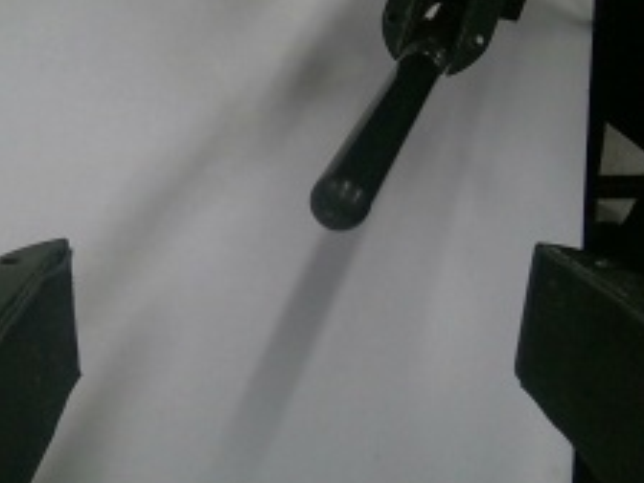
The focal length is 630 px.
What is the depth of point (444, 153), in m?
0.250
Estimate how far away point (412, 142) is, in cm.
24.6
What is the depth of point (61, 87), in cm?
19.4
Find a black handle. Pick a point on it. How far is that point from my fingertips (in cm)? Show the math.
Where the fingertips would meet: pixel (289, 314), depth ≈ 11.4 cm
Black handle: pixel (343, 194), depth ≈ 11.8 cm
Ahead = object depth − fingertip depth = 11.8 − 11.4 = 0.4 cm
Right of the fingertips ≈ 1.1 cm
Down from the fingertips ≈ -2.3 cm
Distance = √(ahead² + right² + down²) = √(0.4² + 1.1² + (-2.3)²) = 2.6 cm
